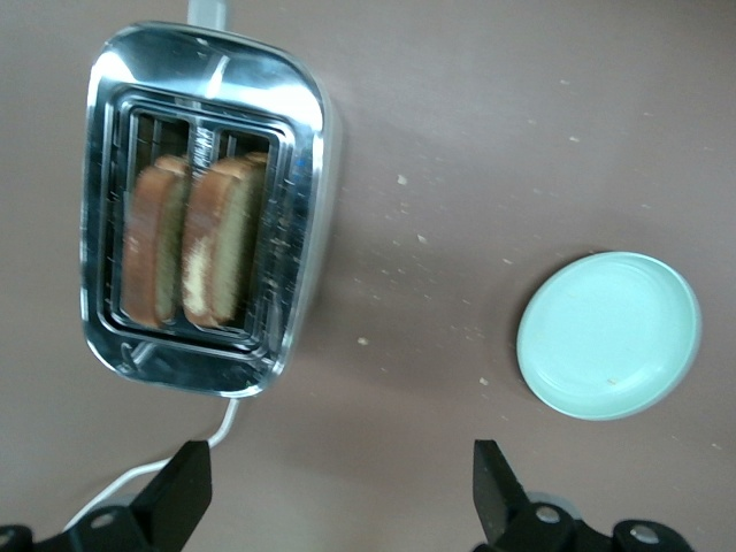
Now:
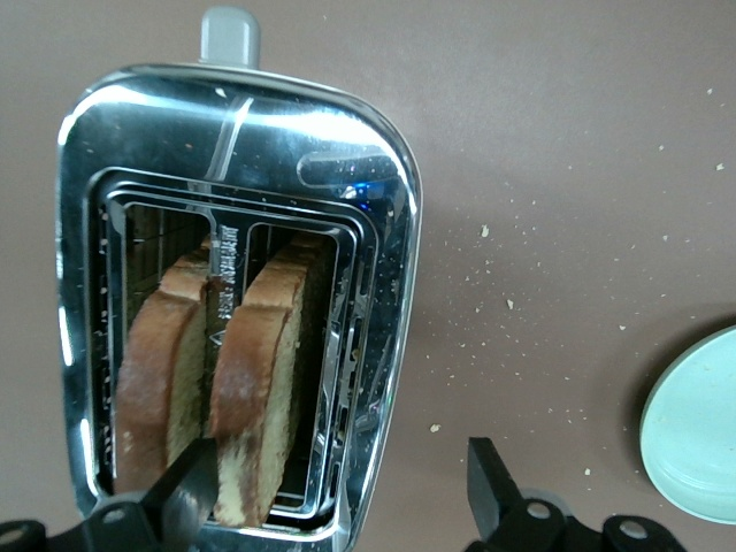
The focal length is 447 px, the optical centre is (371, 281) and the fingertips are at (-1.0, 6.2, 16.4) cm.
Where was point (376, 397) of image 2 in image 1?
[297, 251]
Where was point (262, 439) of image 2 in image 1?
[216, 247]
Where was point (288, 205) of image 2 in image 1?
[240, 117]
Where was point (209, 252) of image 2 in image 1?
[188, 148]
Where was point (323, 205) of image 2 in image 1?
[263, 117]
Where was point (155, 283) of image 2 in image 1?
[151, 164]
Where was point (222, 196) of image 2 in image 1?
[199, 109]
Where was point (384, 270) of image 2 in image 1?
[301, 161]
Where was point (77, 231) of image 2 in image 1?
[101, 126]
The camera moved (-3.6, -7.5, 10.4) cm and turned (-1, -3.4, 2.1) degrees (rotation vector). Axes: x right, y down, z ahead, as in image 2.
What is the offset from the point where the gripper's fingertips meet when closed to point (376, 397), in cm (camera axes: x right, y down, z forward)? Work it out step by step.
Match in image 1: (297, 251)
Lens distortion: small
Without the rotation = (297, 251) rotated by (1, 3.4, -2.1) degrees = (323, 246)
Disparity in y = 246 − 397 = -151 px
Pixels from centre = 246 − 281 = -35 px
Depth = (focal length × move down − pixels from centre × move ahead) / disparity = (447 × (-7.5) − (-35) × 10.4) / (-151) = (-3352.5 − (-364)) / (-151) = -2988.5 / (-151) = 19.8 cm
Right of the camera = (x − centre x) × depth / focal length = (376 − 371) × 19.8 / 447 = 0.2 cm
Down from the camera = (y − centre y) × depth / focal length = (397 − 281) × 19.8 / 447 = 5.1 cm
From the fingertips = (right, down, depth) − fingertips = (0.2, 5.1, 19.8) − (-1.0, 6.2, 16.4) = (1.2, -1.1, 3.4) cm
Between the fingers? no
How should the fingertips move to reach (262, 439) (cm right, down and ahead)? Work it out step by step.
Match in image 1: (216, 247)
Lens distortion: small
Without the rotation = (216, 247) rotated by (1, 3.4, -2.1) degrees = (244, 245)
Disparity in y = 245 − 439 = -194 px
Pixels from centre = 245 − 281 = -36 px
Depth = (focal length × move down − pixels from centre × move ahead) / disparity = (447 × (-7.5) − (-36) × 10.4) / (-194) = (-3352.5 − (-374.4)) / (-194) = -2978.1 / (-194) = 15.4 cm
Right of the camera = (x − centre x) × depth / focal length = (262 − 371) × 15.4 / 447 = -3.8 cm
Down from the camera = (y − centre y) × depth / focal length = (439 − 281) × 15.4 / 447 = 5.4 cm
From the fingertips = (right, down, depth) − fingertips = (-3.8, 5.4, 15.4) − (-1.0, 6.2, 16.4) = (-2.8, -0.8, -1.0) cm
Between the fingers? maybe
